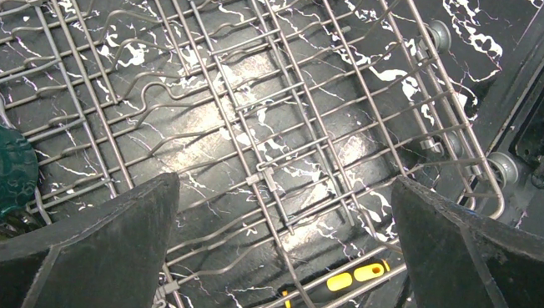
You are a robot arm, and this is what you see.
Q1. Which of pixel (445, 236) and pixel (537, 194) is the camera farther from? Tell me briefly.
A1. Pixel (537, 194), I'd say.

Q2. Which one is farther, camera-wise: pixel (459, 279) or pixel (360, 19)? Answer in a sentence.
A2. The more distant is pixel (360, 19).

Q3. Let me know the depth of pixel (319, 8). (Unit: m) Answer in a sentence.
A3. Pixel (319, 8) sits about 0.37 m away.

